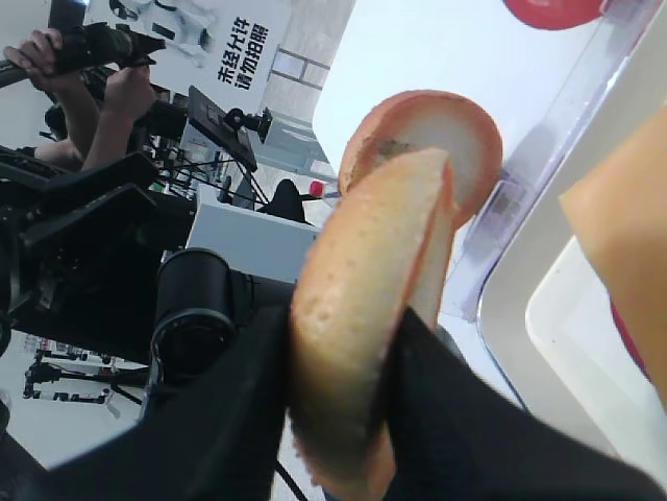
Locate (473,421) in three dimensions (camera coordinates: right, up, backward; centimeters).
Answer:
(1.9, -2.6, -7.1)

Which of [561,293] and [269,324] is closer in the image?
[269,324]

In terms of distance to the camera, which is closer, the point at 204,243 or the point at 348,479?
the point at 348,479

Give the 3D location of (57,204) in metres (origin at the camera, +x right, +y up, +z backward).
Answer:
(-0.189, 0.020, -0.347)

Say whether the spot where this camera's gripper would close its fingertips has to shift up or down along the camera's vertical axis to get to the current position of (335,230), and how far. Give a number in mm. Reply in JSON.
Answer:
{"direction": "up", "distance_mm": 26}

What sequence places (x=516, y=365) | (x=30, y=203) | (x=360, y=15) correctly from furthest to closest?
(x=360, y=15), (x=30, y=203), (x=516, y=365)

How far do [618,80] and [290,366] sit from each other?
0.20 meters

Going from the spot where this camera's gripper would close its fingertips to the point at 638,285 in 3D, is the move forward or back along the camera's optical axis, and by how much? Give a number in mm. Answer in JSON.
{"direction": "forward", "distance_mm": 42}

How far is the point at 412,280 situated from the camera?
104 millimetres

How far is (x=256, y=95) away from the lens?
2.84 m

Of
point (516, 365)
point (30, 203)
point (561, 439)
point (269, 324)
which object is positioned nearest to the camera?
point (561, 439)

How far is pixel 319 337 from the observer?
0.10m

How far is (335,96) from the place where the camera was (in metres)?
0.63

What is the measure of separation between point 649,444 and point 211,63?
2840mm

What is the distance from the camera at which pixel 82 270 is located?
1.105ft

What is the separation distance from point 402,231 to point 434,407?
0.04 meters

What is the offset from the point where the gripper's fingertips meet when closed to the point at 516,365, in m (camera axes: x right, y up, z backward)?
(0.088, -0.039, -0.128)

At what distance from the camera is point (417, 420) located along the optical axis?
0.277ft

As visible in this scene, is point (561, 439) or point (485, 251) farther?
point (485, 251)

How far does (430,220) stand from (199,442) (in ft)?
0.21

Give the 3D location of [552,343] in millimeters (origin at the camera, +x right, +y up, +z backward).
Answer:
(107, -54, -254)

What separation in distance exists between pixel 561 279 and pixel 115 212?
268mm

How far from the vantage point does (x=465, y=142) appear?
0.945 ft

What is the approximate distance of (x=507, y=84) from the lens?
339mm

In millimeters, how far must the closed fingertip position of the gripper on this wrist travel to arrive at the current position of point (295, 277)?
863

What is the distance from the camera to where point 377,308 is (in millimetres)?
99

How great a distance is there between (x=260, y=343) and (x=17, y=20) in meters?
3.74
